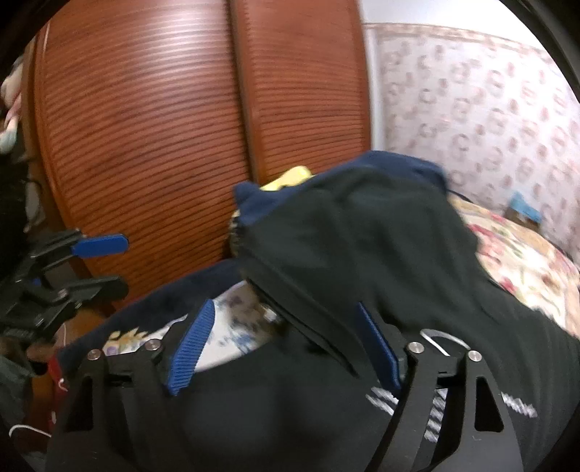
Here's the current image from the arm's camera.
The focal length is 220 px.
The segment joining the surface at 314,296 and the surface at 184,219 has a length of 64.4 cm.
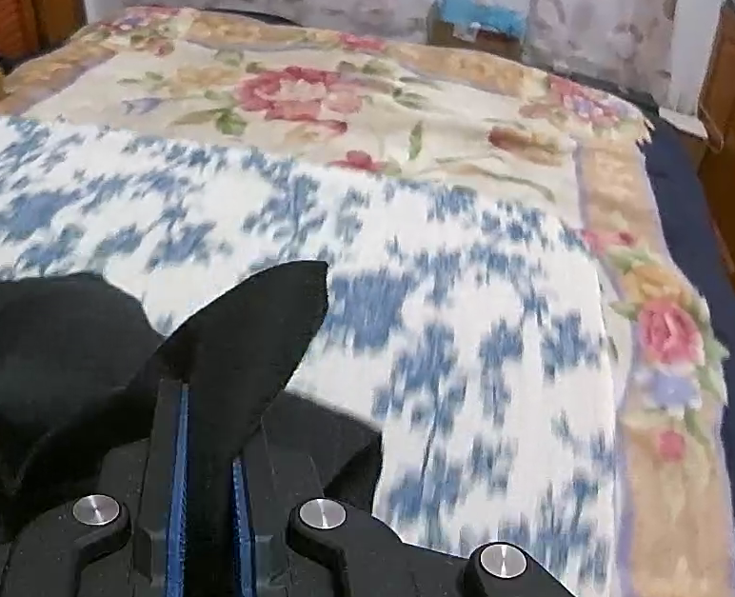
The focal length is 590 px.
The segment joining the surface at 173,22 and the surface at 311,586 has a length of 151.3 cm.
